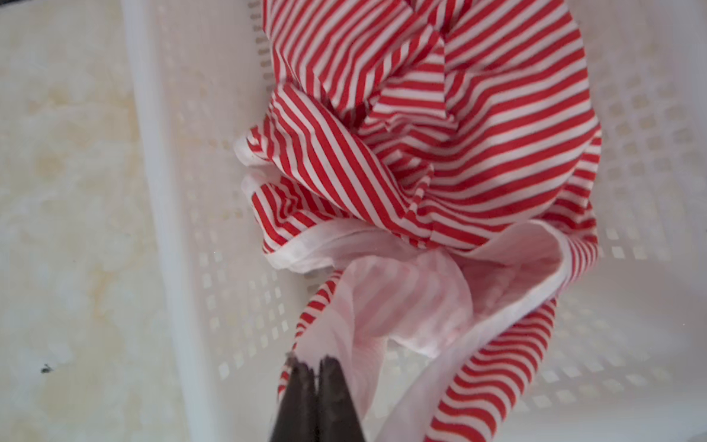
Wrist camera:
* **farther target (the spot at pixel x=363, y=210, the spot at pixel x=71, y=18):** spot at pixel x=71, y=18
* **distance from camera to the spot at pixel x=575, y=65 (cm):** 21.2
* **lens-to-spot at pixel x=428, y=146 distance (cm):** 23.7
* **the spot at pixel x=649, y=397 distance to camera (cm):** 19.3
